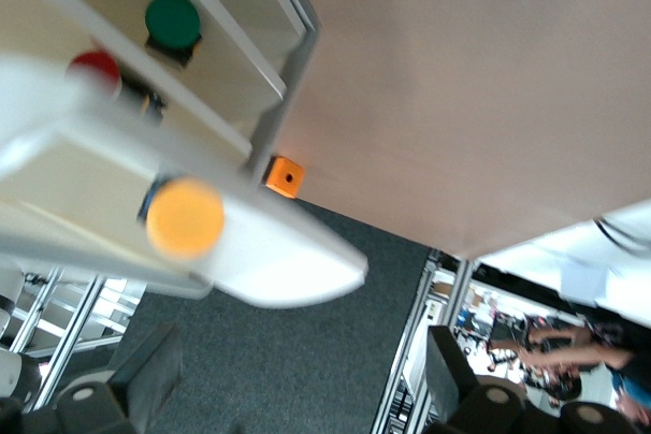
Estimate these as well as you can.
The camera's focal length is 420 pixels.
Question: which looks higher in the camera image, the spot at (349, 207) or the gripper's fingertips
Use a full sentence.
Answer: In the camera image, the spot at (349, 207) appears higher than the gripper's fingertips.

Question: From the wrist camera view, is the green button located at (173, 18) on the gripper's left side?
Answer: yep

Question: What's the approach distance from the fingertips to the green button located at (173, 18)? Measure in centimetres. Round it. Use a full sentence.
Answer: The approach-axis offset between the TCP and the green button located at (173, 18) is 16cm.

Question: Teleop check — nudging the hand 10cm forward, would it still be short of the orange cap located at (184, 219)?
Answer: nope

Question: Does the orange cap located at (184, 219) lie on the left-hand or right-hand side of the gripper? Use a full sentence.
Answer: To center on the orange cap located at (184, 219), the arm must translate left.

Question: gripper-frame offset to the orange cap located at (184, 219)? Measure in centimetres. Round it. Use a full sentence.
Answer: Using the gripper's own axes, the move from the fingertips to the orange cap located at (184, 219) is 6cm to the left, 4cm up and 5cm forward.

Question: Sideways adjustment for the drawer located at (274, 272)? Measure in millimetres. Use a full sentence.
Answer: Centering the tool tip on the drawer located at (274, 272) calls for a sideways translation of 30mm to the left.

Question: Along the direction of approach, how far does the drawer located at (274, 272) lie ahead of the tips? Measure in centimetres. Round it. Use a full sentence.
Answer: To be level with the drawer located at (274, 272), the gripper must still advance 14cm.

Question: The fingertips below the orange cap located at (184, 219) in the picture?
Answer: Yep.

